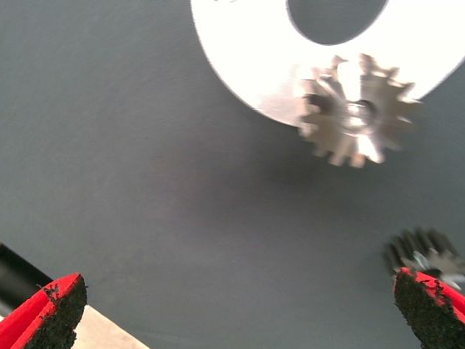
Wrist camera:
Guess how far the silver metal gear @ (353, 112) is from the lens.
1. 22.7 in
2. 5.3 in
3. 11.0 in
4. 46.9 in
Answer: 2
